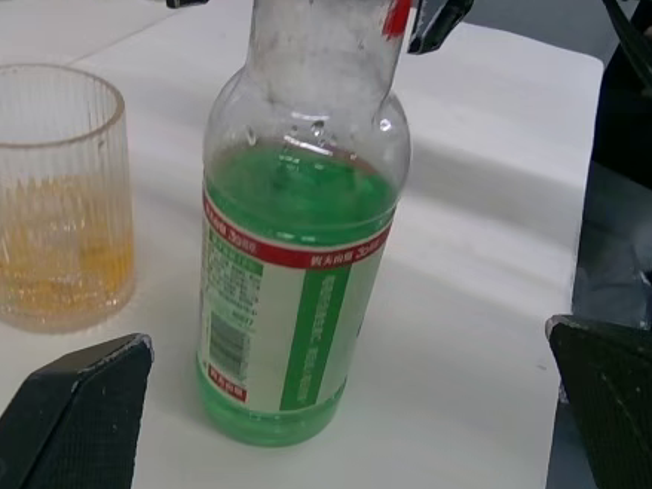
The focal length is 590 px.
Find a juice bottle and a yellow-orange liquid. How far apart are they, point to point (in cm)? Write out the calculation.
Juice bottle: at (308, 131), depth ≈ 16.1 cm
Yellow-orange liquid: at (54, 238), depth ≈ 23.2 cm
Gap in the image plane ≈ 10.2 cm
Depth gap = 23.2 - 16.1 = 7.1 cm
Straight-line distance = √(gap in the image plane² + depth gap²) = √(10.2² + 7.1²) = 12.4 cm
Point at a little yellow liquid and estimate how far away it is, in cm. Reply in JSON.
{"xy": [288, 195], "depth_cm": 16.5}
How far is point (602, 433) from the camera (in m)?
0.083
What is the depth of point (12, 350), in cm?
25.1
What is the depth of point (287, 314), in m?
0.186
